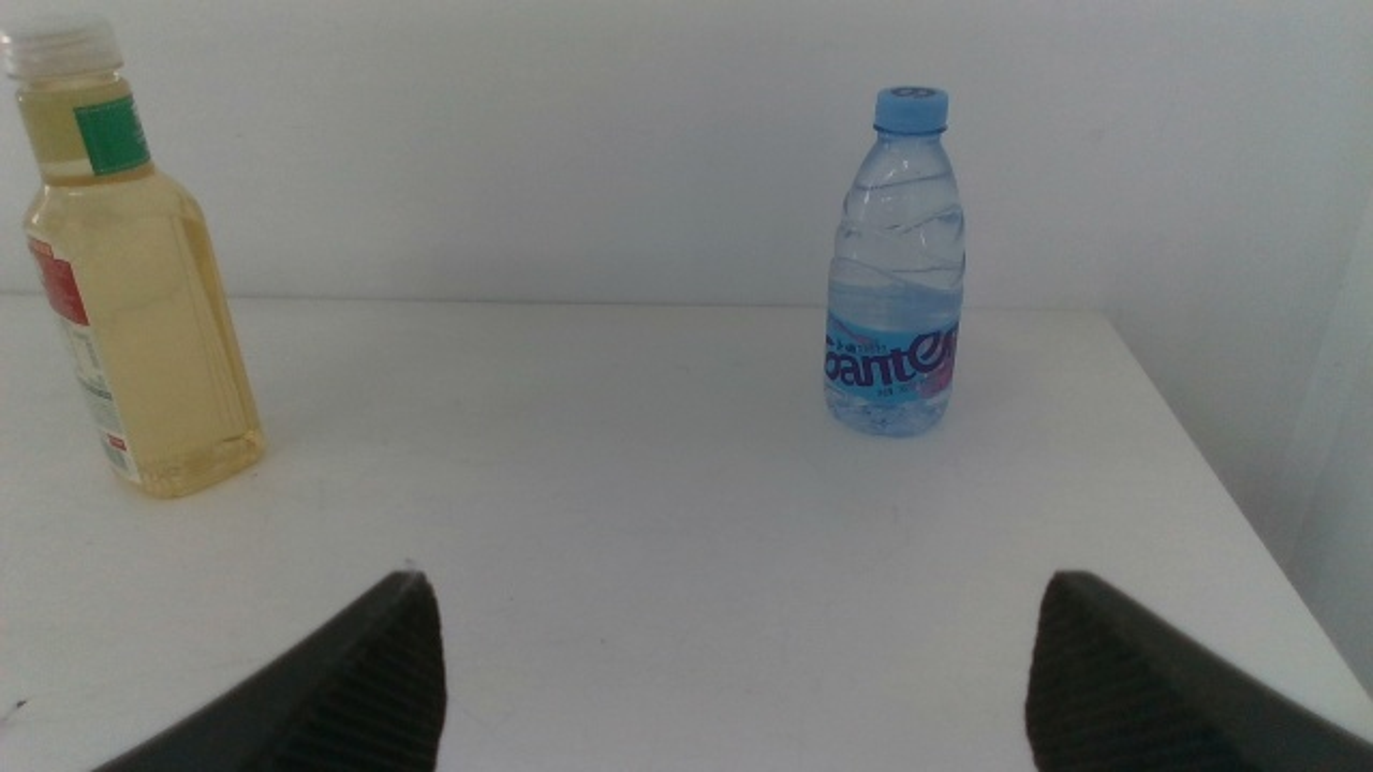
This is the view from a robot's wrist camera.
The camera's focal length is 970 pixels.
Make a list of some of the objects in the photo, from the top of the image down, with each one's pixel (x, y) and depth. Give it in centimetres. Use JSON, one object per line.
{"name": "yellow liquid bottle", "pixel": [123, 254], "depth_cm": 39.6}
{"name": "clear plastic water bottle", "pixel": [895, 279], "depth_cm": 44.6}

